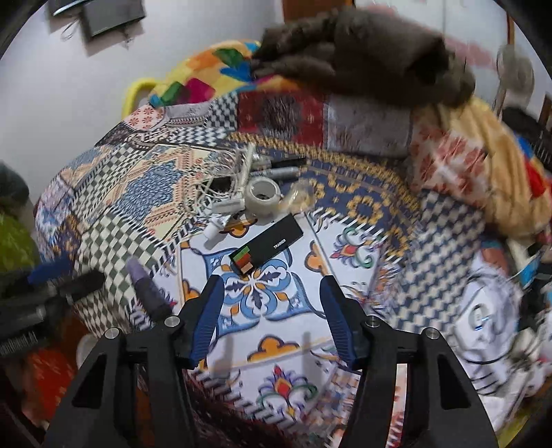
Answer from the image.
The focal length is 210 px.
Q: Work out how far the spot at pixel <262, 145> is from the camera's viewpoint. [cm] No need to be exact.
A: approx. 31 cm
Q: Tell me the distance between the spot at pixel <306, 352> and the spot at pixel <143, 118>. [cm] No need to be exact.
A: approx. 82 cm
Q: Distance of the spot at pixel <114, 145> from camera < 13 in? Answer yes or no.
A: no
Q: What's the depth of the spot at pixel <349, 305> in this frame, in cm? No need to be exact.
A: approx. 9 cm
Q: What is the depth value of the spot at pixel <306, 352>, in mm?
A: approx. 148 mm
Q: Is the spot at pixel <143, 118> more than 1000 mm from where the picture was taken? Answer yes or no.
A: no
